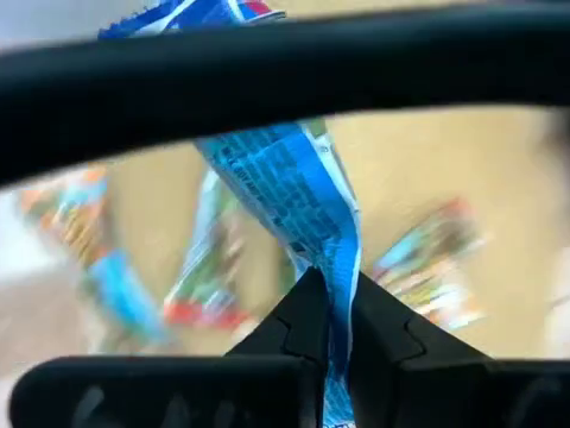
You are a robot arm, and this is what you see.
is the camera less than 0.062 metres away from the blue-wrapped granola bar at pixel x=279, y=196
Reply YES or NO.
NO.
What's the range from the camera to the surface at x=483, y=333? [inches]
About 11.5 inches.
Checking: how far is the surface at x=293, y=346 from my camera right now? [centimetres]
About 6.2 centimetres.
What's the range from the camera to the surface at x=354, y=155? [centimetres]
About 28.1 centimetres.
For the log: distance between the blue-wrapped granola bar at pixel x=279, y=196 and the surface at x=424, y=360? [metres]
About 0.050 metres.
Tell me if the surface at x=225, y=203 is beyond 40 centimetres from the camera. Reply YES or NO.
NO.
